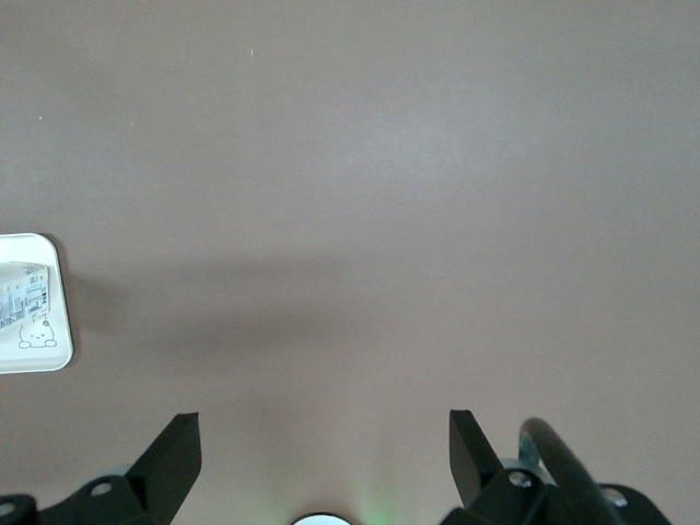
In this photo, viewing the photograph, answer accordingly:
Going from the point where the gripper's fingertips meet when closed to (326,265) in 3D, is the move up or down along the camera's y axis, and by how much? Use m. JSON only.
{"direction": "up", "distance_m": 0.058}

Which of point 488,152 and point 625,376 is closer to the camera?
point 488,152

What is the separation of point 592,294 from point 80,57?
0.846 m

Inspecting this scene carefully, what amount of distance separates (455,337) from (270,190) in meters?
0.368

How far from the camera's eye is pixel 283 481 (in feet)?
2.338

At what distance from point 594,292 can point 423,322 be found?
0.899 feet

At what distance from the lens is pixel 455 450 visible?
14.3 centimetres

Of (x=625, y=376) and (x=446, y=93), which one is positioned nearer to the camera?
(x=446, y=93)

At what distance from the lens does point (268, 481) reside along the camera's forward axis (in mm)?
712

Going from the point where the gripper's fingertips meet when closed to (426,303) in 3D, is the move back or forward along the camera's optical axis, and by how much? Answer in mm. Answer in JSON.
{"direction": "forward", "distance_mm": 501}

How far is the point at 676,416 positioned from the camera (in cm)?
70.1

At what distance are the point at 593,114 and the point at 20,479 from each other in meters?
1.088

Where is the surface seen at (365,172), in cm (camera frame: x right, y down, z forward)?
(2.0, -13.7, 63.2)

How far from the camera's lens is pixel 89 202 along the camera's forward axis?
0.634 meters

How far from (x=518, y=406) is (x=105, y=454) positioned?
2.274 feet

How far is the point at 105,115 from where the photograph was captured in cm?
61.4

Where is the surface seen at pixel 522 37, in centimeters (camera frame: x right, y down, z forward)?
(24.4, -32.6, 60.3)

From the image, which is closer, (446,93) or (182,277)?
(446,93)

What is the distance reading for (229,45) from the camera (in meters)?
0.601

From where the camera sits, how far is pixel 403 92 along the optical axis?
614 mm

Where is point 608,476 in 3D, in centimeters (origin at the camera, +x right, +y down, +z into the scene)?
(43.8, 36.3, 71.8)

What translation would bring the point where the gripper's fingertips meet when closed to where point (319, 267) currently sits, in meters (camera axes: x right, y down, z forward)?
(-0.040, -0.055, 0.490)

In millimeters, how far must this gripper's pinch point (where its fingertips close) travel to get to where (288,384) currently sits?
546

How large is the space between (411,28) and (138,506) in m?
0.653

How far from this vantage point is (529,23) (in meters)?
0.601
